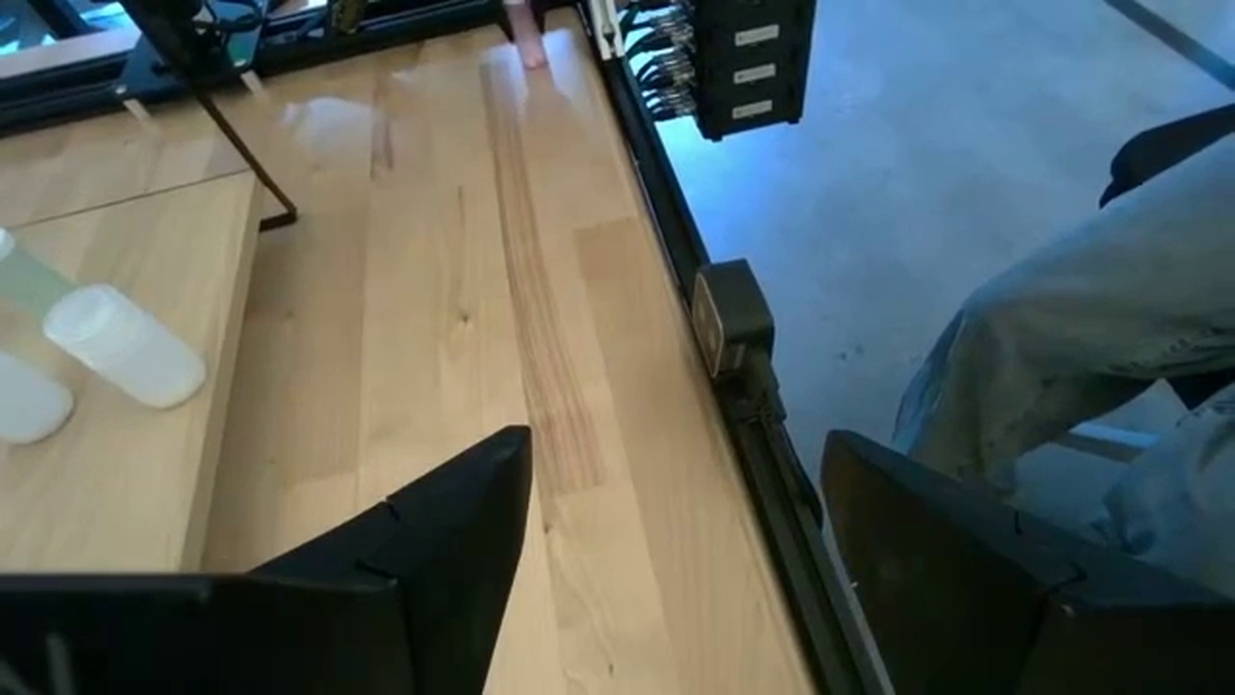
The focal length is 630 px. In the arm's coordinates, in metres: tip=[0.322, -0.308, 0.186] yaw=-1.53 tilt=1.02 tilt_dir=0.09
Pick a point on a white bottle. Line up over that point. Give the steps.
White bottle: at (97, 325)
Where the gripper would land: (689, 680)
Offset right in the picture: about -0.254 m
Offset up in the picture: about 0.128 m
Picture right, in the arm's axes = (cos(yaw), sin(yaw)) = (cos(-1.53), sin(-1.53)) = (0.041, -0.999)
Picture up, in the arm's axes = (-sin(yaw), cos(yaw)) = (0.999, 0.041)
Move = offset right * picture right + offset up * picture up = -0.254 * (0.041, -0.999) + 0.128 * (0.999, 0.041) = (0.117, 0.259) m
New position = tip + move = (0.322, -0.308) + (0.117, 0.259) = (0.439, -0.049) m
Length of the move = sqrt(0.117^2 + 0.259^2) = 0.284 m
Lined up before the move (within 0.02 m)? 0.284 >= 0.02, so no
